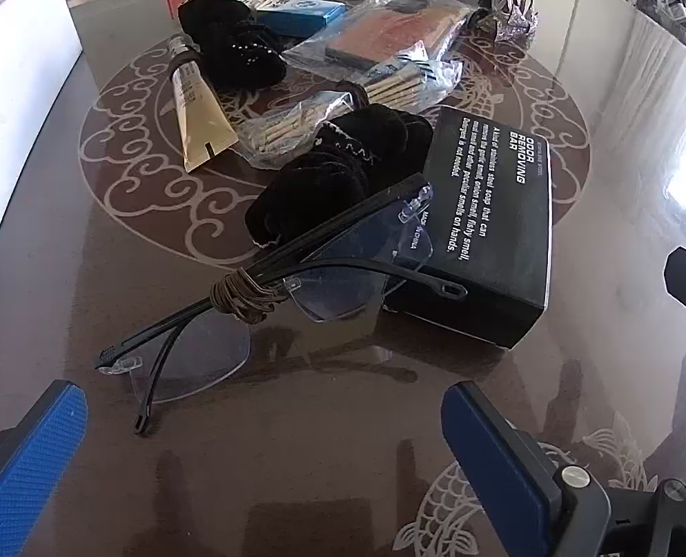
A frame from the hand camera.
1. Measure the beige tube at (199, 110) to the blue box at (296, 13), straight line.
13.6 centimeters.
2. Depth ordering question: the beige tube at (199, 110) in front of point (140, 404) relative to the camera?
Nope.
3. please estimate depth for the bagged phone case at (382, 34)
28.3 centimeters.
